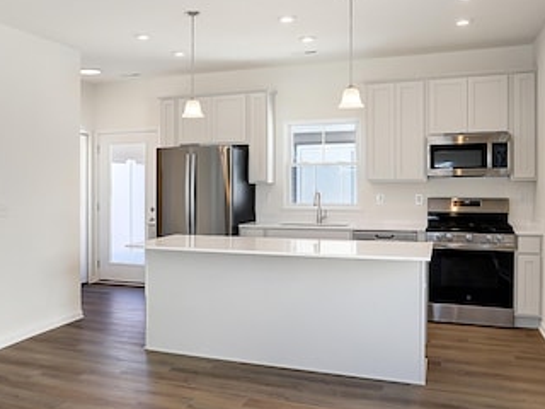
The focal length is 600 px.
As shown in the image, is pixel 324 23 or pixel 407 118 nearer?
pixel 324 23

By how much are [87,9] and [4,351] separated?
2.82m

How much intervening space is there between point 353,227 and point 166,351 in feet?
8.23

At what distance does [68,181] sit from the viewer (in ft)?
18.7

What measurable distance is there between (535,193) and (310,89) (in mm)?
2487

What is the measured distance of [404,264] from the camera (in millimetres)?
4372

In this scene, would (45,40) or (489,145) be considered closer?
(45,40)

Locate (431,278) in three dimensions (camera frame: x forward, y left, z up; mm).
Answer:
(6290, -1516, -720)

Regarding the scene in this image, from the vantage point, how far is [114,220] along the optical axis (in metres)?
7.87

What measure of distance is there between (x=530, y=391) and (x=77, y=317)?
3.90 meters

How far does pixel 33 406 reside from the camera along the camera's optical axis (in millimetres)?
3549

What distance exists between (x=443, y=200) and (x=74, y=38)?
4.11 m

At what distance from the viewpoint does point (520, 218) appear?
654cm

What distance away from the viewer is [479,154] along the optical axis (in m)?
6.33

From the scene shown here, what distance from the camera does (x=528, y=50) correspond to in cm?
642

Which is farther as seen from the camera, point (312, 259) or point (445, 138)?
point (445, 138)

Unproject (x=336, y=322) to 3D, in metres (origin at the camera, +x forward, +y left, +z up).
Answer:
(4.50, -0.43, -0.85)

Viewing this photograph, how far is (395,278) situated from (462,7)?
2165 mm

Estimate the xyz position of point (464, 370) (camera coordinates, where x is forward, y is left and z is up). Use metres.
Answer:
(4.71, -1.35, -1.20)

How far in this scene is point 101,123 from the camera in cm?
777

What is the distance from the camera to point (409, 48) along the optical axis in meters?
6.33
